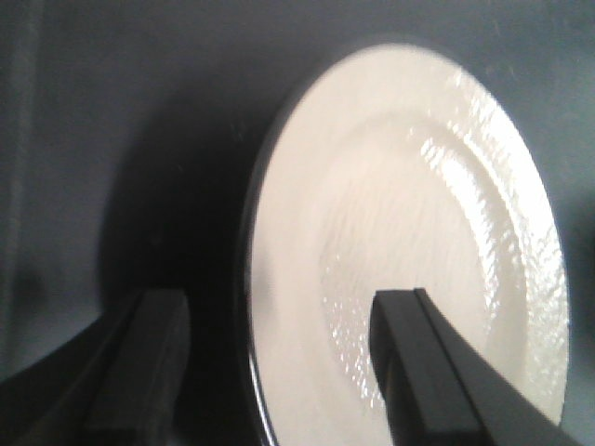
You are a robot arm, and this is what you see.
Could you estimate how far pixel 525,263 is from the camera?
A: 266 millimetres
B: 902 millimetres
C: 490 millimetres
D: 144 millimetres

A: 266 millimetres

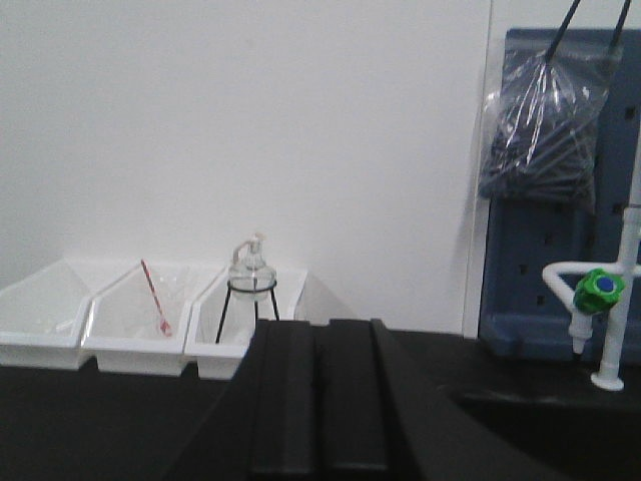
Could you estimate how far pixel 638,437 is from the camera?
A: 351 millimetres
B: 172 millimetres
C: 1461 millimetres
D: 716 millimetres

D: 716 millimetres

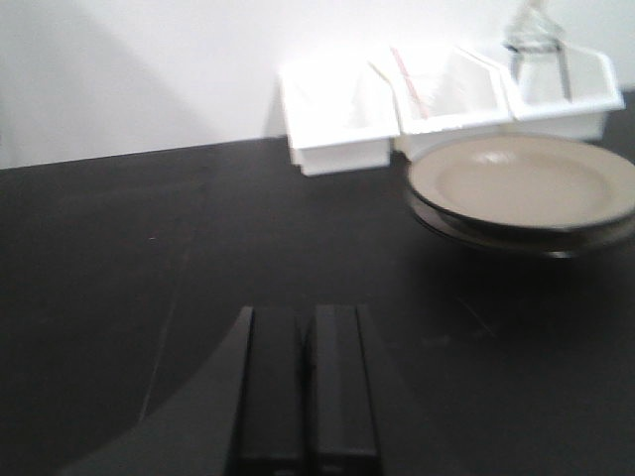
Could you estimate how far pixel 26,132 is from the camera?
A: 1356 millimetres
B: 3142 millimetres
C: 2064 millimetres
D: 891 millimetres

D: 891 millimetres

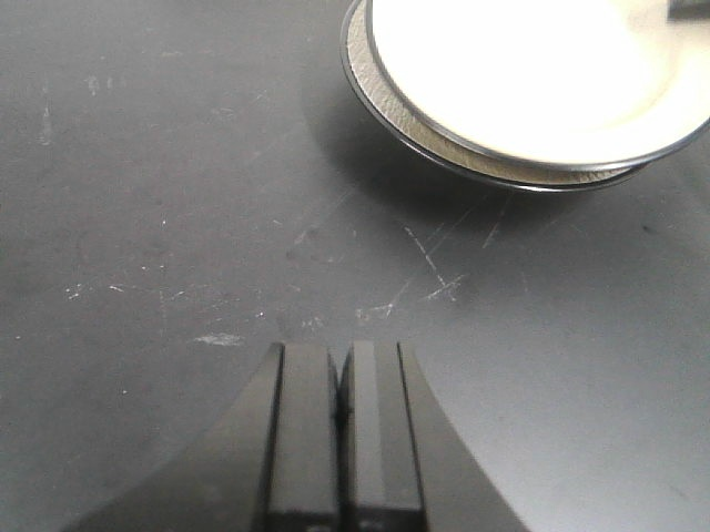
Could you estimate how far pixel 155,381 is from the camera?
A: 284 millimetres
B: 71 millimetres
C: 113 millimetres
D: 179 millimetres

A: 284 millimetres

